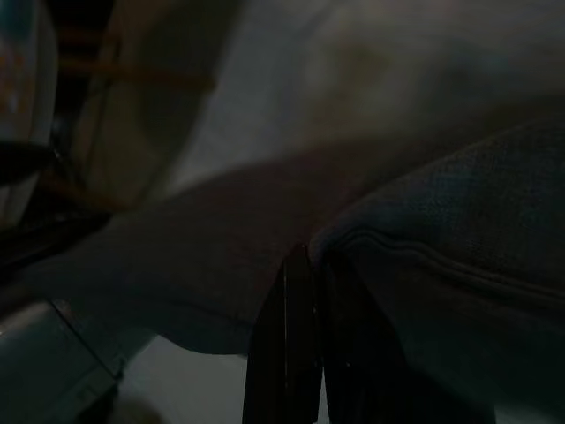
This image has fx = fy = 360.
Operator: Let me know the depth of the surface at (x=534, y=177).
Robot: Estimated at 3.7 in.
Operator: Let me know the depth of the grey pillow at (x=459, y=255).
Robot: Estimated at 3.9 in.
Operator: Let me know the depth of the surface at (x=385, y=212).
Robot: Estimated at 3.7 in.
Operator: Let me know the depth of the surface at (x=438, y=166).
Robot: Estimated at 3.8 in.
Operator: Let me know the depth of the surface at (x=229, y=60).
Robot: Estimated at 32.2 in.
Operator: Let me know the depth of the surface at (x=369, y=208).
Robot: Estimated at 3.7 in.
